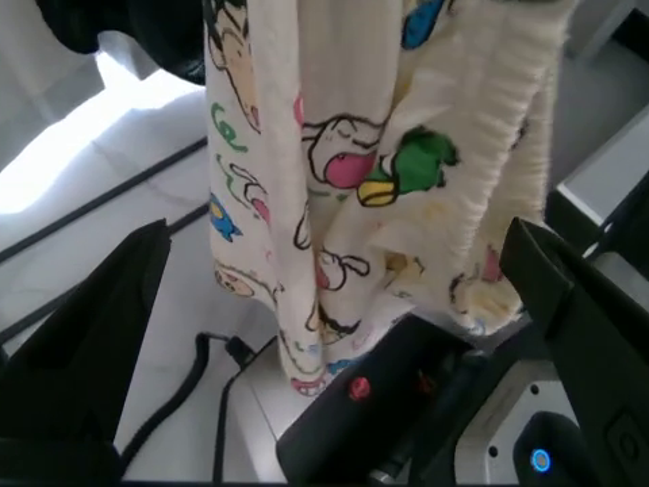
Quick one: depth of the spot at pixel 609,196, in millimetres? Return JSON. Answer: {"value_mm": 885}
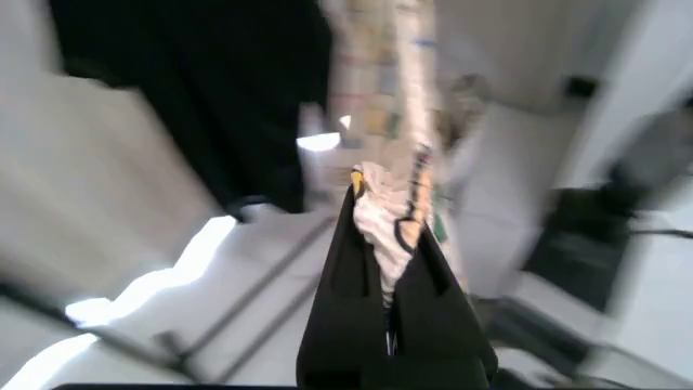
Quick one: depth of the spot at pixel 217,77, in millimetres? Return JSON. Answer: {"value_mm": 651}
